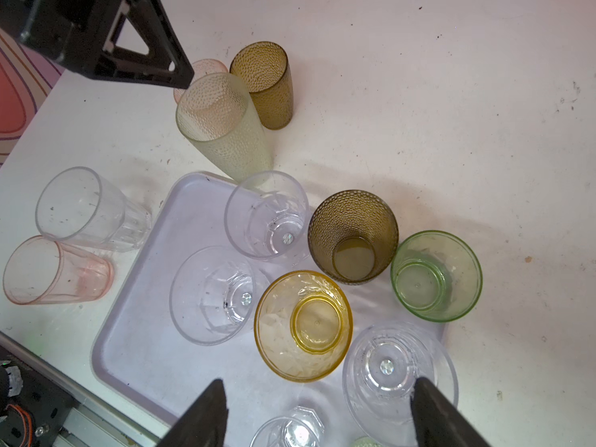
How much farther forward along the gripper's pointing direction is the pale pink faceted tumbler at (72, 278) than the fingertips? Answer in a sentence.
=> Moving straight along its axis, the tool tip reaches the level of the pale pink faceted tumbler at (72, 278) after 202 mm.
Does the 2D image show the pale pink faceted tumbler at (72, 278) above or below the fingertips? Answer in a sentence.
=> The pale pink faceted tumbler at (72, 278) appears above the fingertips in the 2D image.
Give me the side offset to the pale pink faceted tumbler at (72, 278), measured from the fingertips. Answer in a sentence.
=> The lateral move that lines the hand up with the pale pink faceted tumbler at (72, 278) is 277 mm left.
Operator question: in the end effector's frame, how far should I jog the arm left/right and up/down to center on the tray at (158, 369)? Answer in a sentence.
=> It's 184 mm left and 189 mm down in the gripper's frame.
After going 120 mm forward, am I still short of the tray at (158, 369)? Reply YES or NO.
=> YES
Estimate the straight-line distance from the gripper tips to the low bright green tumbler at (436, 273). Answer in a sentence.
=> The low bright green tumbler at (436, 273) is located 242 mm from the end effector's fingertips.
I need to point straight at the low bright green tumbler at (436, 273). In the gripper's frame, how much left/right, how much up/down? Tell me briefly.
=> Move 136 mm right and 76 mm down.
